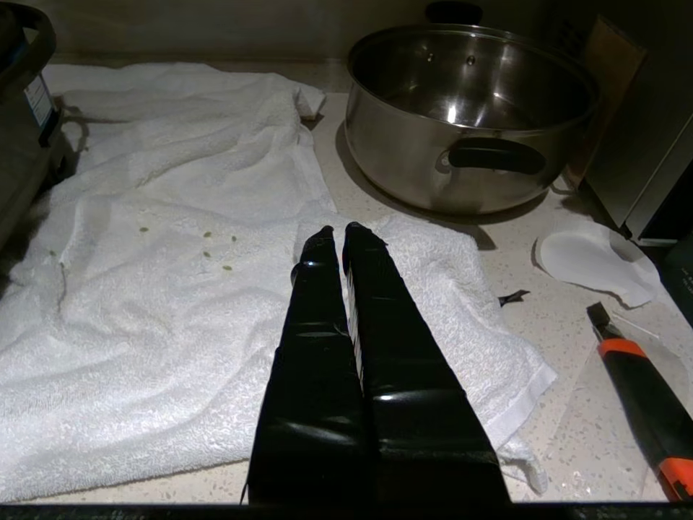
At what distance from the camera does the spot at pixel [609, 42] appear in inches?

19.2 inches.

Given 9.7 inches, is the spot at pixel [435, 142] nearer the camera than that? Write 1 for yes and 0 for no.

0

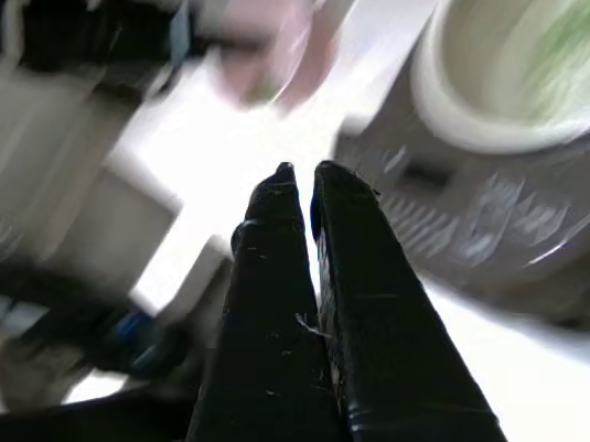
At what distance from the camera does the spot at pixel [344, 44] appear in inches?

37.2 inches.

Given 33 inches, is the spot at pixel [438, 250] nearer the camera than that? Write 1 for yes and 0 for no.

1

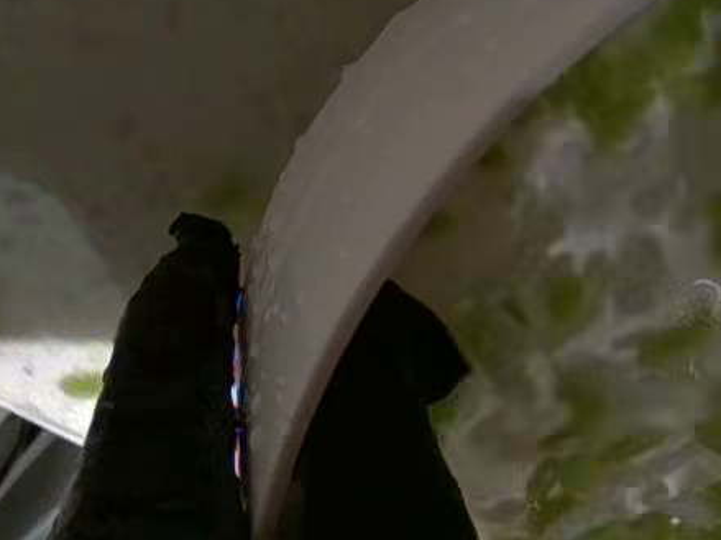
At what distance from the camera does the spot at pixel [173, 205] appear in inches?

5.5 inches.

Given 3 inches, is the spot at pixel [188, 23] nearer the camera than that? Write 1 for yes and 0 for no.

0

